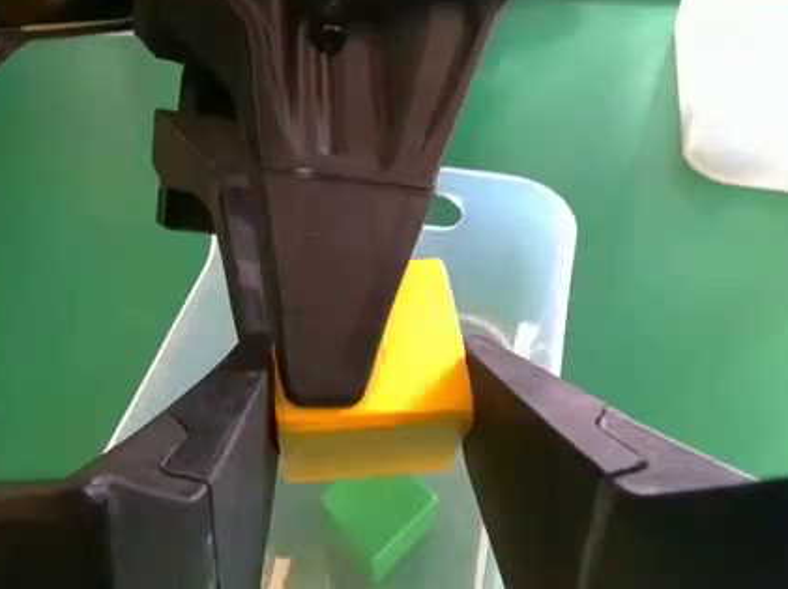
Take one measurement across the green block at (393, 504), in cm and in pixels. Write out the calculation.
Real size ≈ 3.2 cm
Endpoints: (344, 540), (424, 483)
Size in pixels = √((424 - 344)² + (540 - 483)²) = 98 px
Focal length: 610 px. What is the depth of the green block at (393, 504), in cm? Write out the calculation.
Depth = focal length · real size / size in pixels = 610 · 3.2 / 98 = 19.9 cm
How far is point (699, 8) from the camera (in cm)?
36.6
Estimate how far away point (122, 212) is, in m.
0.359
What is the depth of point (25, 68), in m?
0.485
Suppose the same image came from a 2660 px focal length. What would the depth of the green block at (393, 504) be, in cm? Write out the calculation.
Depth = focal length · real size / size in pixels = 2660 · 3.2 / 98 = 86.9 cm
